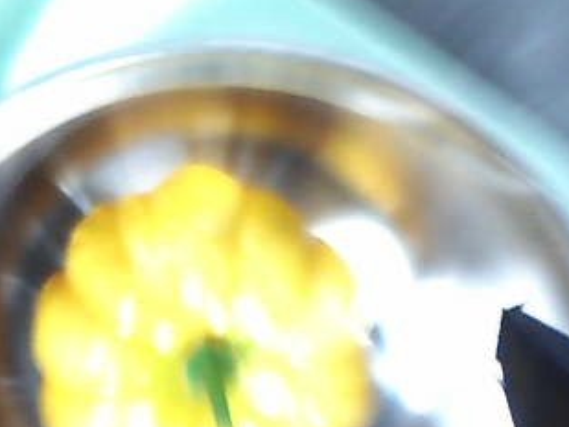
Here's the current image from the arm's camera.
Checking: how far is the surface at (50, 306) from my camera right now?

about 7.6 in

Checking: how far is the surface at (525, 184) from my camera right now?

about 6.6 in

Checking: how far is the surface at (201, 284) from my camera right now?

about 7.4 in

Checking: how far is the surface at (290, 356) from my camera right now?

about 7.6 in

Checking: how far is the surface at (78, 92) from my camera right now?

about 6.5 in

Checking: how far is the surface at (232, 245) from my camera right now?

about 7.5 in

